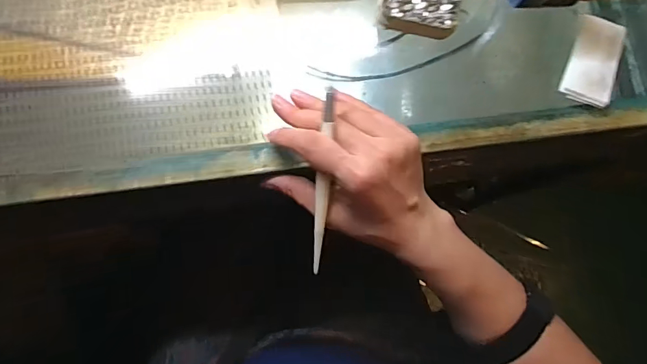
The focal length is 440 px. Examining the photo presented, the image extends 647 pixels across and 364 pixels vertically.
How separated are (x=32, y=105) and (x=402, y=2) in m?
0.295

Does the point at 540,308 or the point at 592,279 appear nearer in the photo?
the point at 540,308

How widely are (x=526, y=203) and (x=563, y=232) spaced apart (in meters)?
0.107

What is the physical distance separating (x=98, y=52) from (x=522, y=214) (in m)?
1.047

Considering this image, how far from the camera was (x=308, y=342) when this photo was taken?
457 mm

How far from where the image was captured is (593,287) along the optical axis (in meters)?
1.015

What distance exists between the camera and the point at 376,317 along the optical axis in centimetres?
45.5

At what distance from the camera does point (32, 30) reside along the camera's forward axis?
0.344 metres

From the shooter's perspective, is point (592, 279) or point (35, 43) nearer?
point (35, 43)

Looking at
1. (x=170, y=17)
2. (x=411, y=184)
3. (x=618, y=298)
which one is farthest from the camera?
(x=618, y=298)

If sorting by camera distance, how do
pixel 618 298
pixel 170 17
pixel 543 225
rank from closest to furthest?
pixel 170 17
pixel 618 298
pixel 543 225

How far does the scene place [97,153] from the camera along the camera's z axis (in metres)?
0.331

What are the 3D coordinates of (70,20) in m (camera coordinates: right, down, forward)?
(-0.199, -0.127, 0.344)

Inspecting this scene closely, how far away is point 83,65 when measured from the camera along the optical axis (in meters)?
0.338

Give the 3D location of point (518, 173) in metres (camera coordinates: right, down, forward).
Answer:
(0.484, -0.022, 1.089)

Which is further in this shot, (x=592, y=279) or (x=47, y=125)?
(x=592, y=279)

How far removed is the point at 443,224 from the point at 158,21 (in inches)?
10.59

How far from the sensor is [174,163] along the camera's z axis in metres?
0.331

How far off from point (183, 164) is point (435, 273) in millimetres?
205

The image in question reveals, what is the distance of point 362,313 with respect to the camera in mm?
458

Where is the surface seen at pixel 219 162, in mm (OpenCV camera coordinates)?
(-79, -15, 334)

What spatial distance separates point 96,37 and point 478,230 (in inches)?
42.84

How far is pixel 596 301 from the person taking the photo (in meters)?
1.015
